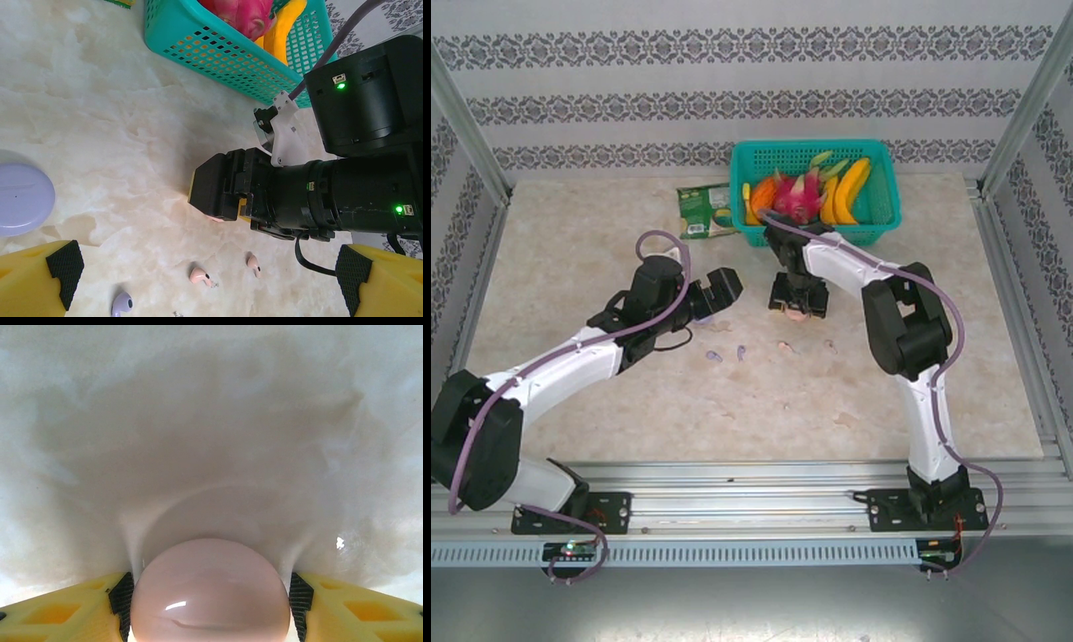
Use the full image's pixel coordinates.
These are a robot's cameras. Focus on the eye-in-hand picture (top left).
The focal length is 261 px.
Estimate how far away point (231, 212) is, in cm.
23.1
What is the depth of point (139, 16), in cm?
30.3
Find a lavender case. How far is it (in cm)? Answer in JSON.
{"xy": [20, 198], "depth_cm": 17.0}
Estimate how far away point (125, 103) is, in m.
0.265
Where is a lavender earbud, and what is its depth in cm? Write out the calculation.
Position in the image: (121, 304)
Edge pixels: (112, 303), (132, 303)
Size in pixels = 132 − 112 = 20 px
Real size ≈ 1.7 cm
Distance from the camera = focal length × real size ÷ size in pixels = 261 × 1.7 ÷ 20 = 22.2 cm
